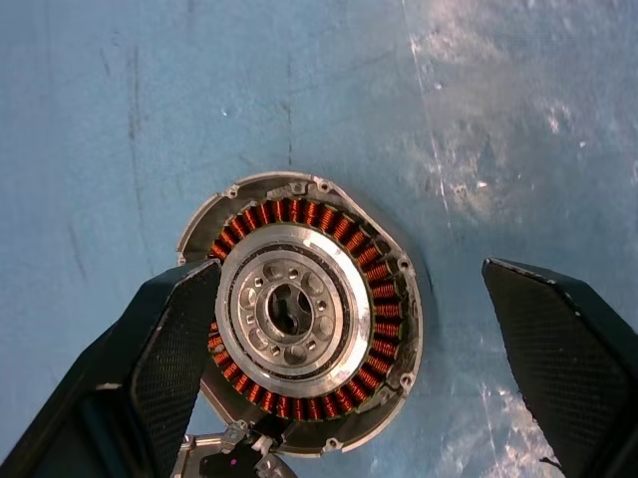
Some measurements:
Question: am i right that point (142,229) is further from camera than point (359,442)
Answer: Yes

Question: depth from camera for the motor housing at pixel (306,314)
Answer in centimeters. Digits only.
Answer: 13.9

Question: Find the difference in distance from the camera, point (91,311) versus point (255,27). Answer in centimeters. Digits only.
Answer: 5.8

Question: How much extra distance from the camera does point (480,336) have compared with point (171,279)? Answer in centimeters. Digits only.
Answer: 5.6

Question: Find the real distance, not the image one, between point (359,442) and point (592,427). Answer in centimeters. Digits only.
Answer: 7.8

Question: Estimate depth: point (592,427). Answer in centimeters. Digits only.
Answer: 6.5

